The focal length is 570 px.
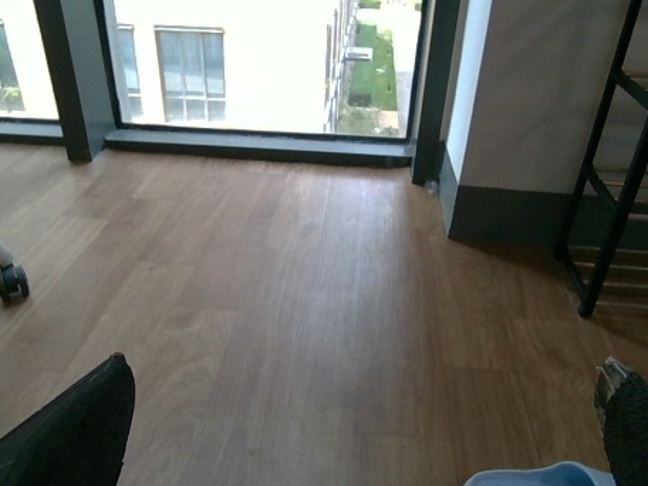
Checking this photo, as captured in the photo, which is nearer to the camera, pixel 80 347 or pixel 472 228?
pixel 80 347

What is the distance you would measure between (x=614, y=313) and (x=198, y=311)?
65.8cm

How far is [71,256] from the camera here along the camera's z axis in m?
1.019

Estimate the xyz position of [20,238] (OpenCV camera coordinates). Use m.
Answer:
(-0.586, -0.010, 1.075)

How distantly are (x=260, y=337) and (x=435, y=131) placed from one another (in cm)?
69.5

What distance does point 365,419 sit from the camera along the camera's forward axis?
706 millimetres

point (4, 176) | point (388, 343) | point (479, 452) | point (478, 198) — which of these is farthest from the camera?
point (4, 176)

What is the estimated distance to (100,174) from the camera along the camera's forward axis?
1346 mm

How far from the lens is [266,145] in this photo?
1.501m

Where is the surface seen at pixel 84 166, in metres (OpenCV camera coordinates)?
(-0.593, -0.188, 1.388)

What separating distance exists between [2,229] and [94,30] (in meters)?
0.593

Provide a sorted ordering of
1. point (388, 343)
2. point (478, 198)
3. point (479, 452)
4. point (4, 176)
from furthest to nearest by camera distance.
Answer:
point (4, 176), point (478, 198), point (388, 343), point (479, 452)

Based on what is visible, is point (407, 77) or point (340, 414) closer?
point (340, 414)

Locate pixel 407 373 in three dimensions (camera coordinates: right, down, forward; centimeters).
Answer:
(11.4, 17.8, 77.8)

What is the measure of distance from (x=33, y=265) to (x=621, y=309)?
3.282ft

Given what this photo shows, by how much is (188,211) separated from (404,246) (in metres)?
0.454

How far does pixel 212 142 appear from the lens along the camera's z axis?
4.947ft

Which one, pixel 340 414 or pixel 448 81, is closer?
pixel 340 414

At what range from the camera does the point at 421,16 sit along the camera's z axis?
4.601 feet

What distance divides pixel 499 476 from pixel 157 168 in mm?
1075

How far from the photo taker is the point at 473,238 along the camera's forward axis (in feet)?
3.632

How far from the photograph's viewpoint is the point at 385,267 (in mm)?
1007

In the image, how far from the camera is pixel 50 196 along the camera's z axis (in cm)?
123.4
